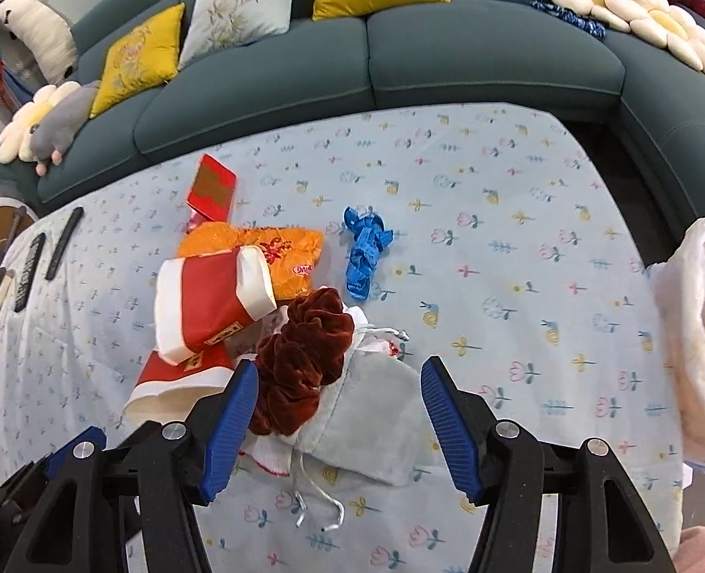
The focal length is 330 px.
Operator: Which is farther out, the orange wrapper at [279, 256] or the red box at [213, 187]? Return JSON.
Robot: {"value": "red box"}
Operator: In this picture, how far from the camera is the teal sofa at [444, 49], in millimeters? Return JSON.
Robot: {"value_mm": 590}
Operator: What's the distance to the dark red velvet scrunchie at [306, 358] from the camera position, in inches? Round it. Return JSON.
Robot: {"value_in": 6}
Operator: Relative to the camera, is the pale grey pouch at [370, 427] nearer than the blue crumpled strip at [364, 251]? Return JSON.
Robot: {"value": true}
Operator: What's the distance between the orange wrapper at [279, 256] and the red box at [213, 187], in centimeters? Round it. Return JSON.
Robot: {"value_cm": 15}
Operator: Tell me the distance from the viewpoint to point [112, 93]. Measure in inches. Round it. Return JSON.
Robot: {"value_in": 33}
